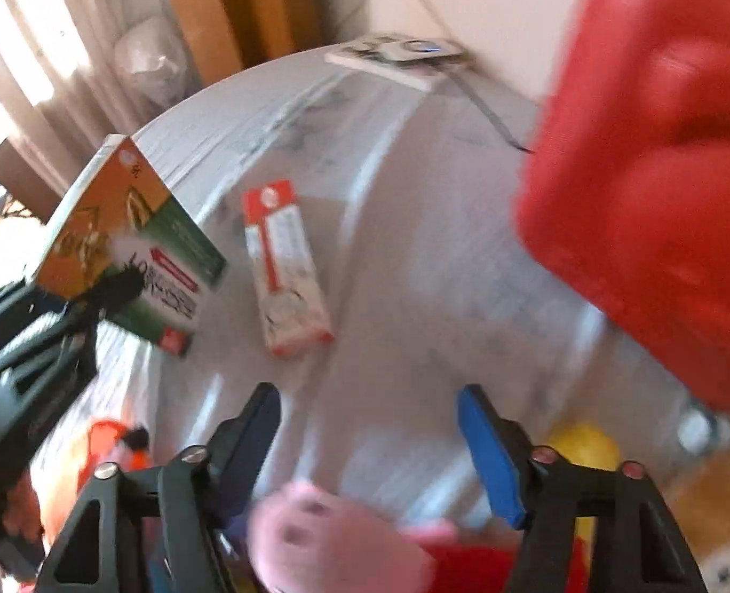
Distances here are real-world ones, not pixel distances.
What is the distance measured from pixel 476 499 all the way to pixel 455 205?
183 mm

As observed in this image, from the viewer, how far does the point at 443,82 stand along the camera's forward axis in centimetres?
27.0

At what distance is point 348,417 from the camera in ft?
0.547

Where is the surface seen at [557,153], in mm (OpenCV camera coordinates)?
(103, -78, 144)

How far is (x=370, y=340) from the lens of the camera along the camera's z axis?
182 millimetres

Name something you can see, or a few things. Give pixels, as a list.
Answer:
- pink plush (333, 550)

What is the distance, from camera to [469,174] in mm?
222

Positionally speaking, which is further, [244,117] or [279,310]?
[244,117]

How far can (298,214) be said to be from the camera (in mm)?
207

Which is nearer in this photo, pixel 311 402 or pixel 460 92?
pixel 311 402

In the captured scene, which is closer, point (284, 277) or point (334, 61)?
point (284, 277)

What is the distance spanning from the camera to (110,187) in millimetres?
107

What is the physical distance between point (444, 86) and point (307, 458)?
32.9 cm

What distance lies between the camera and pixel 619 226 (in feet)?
0.423

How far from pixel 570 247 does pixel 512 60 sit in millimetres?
274

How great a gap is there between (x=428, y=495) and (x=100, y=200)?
21.2cm

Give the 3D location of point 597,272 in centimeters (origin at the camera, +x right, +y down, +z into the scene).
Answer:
(14.0, -1.5, 16.2)

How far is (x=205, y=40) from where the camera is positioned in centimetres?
44.0
